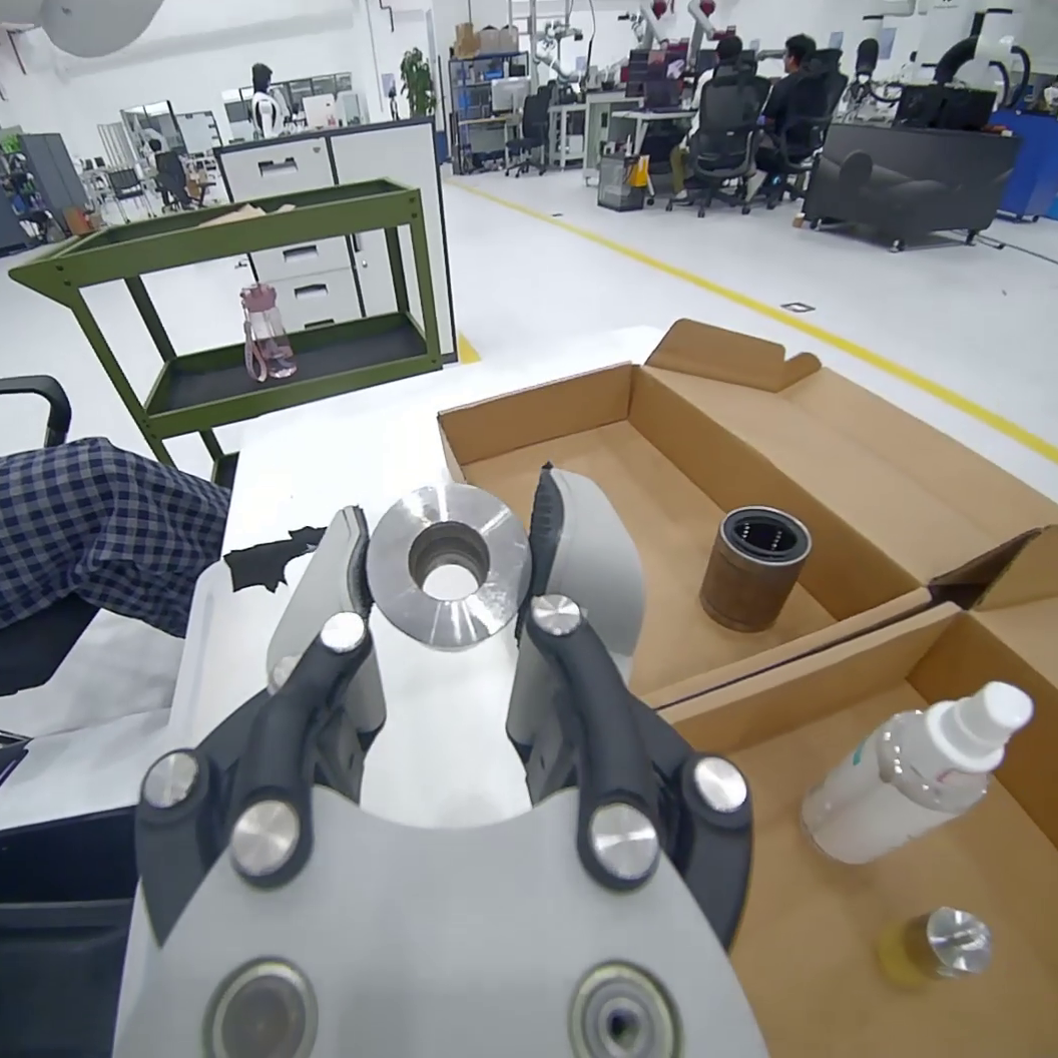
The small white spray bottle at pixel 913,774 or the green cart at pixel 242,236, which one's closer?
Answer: small white spray bottle
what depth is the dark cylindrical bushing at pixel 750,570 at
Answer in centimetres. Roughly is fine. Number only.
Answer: 28
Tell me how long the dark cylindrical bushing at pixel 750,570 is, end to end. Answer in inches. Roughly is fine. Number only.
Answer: 3
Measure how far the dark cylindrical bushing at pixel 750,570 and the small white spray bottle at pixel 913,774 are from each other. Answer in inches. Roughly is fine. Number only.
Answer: 5
